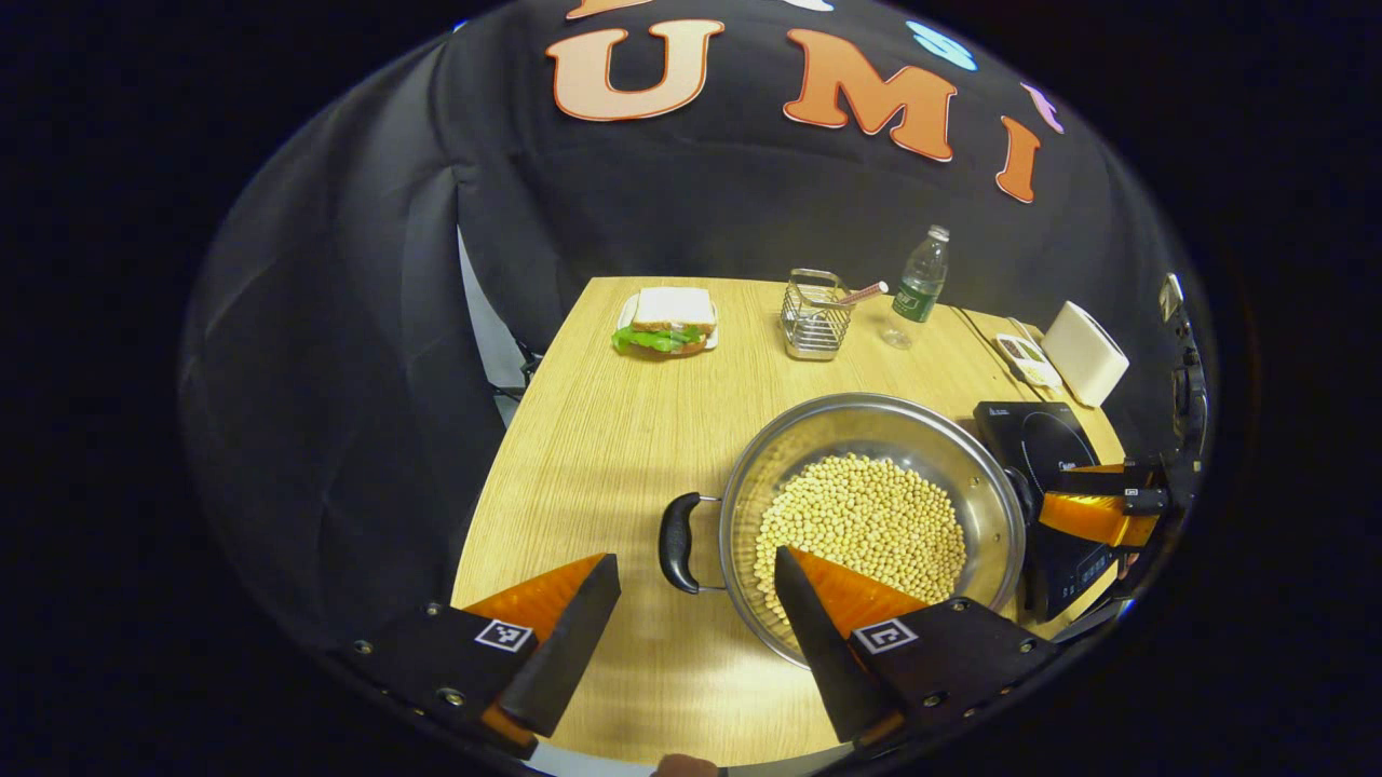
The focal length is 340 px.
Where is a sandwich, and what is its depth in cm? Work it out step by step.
Position in the image: (669, 327)
Edges: (632, 318), (716, 322)
Size in the image = sqrt((716 - 632)^2 + (322 - 318)^2) = 84 px
Actual size ≈ 10.5 cm
Depth = focal length * actual size / size in the image = 340 * 10.5 / 84 = 42.5 cm
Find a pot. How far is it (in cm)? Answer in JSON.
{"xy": [866, 424], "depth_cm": 28.6}
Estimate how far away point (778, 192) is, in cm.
49.7
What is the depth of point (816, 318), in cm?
40.2
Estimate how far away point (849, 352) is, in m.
0.441
